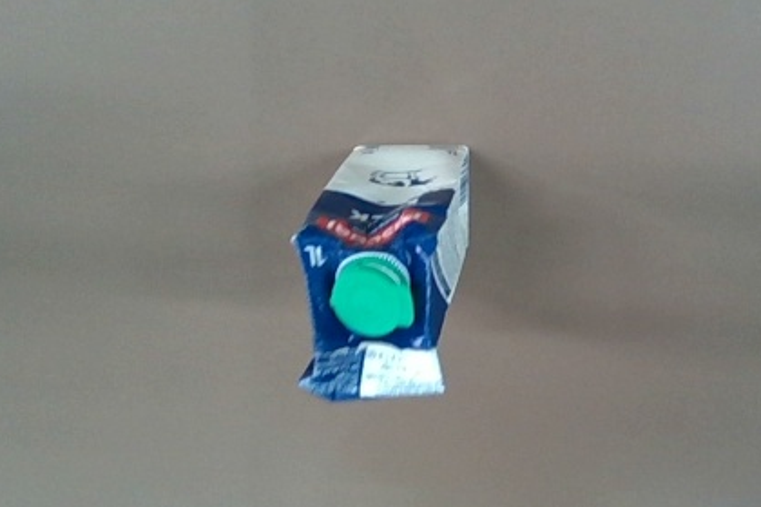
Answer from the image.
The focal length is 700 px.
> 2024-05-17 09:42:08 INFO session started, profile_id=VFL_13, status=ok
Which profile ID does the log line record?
VFL_13
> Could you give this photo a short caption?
A carton seen from above
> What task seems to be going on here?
No clear task; a carton just stands there
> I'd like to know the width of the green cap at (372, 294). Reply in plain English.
Probably around 3.4 cm.
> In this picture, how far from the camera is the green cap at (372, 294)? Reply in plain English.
Approximately 28.0 cm.
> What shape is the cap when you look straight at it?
Roughly round
